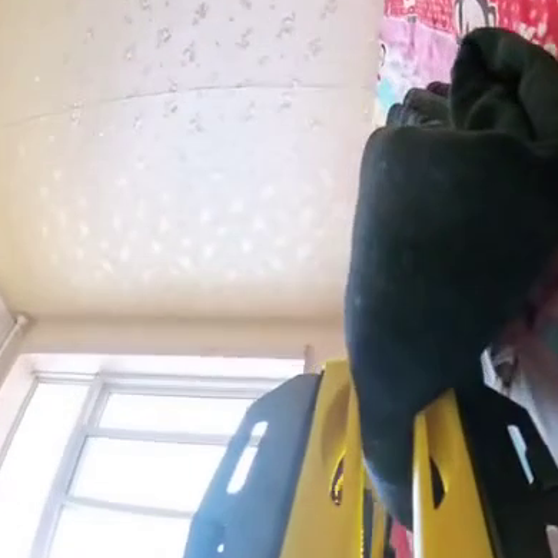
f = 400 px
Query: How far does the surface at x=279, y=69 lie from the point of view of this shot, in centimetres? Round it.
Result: 163
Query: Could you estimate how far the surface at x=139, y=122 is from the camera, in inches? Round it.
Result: 73
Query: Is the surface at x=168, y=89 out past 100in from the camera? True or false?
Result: False.
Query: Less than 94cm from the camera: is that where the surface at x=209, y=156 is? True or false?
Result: False.
